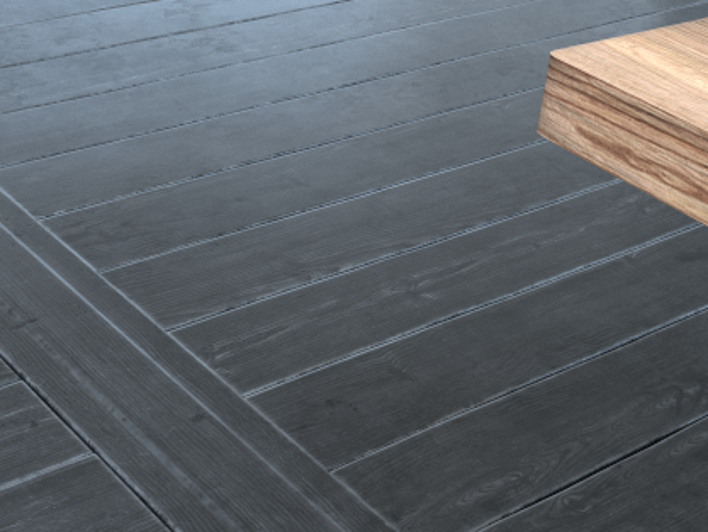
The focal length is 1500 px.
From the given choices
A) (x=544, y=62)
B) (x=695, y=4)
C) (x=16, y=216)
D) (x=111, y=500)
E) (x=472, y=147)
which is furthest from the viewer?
(x=695, y=4)

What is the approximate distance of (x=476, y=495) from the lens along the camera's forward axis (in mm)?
1754

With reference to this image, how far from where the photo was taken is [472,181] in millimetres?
2459

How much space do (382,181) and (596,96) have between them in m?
1.43

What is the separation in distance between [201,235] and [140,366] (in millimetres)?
363

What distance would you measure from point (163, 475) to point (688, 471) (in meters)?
0.63

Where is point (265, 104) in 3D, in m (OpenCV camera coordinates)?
(-0.16, -0.29, 2.64)

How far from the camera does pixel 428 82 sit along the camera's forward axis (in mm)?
2799

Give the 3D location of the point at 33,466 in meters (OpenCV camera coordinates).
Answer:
(-0.37, 0.23, 1.72)

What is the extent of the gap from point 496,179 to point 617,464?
2.47 feet

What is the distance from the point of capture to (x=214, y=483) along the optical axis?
1.71 metres

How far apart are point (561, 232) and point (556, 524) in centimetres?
71

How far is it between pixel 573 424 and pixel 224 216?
2.17ft

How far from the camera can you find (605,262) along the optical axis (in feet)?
7.43

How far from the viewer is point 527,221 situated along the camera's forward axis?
7.72 feet

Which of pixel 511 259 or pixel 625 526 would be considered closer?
pixel 625 526

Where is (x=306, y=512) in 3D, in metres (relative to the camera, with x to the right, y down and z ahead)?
(-0.05, 0.27, 1.69)

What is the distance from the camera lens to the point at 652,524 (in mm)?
1740

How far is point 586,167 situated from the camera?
2.55 meters

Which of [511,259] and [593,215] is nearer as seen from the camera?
[511,259]

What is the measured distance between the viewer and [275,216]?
7.50 feet

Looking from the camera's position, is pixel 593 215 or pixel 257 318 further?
pixel 593 215

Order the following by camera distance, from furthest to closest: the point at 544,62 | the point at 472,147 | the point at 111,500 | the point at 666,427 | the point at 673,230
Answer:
1. the point at 544,62
2. the point at 472,147
3. the point at 673,230
4. the point at 666,427
5. the point at 111,500
